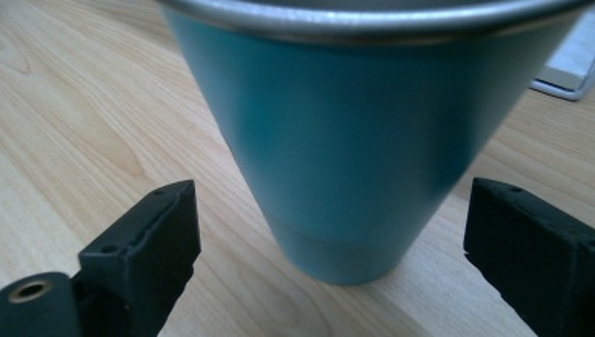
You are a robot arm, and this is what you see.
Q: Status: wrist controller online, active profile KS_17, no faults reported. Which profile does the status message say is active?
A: KS_17
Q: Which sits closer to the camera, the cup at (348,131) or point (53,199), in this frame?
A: the cup at (348,131)
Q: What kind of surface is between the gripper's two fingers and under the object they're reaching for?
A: A light wood-grain surface
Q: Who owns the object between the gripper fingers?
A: The photo doesn't show who owns it, so I can't tell.
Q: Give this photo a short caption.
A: Teal cup between dark gripper fingers
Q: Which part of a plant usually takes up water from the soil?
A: The roots
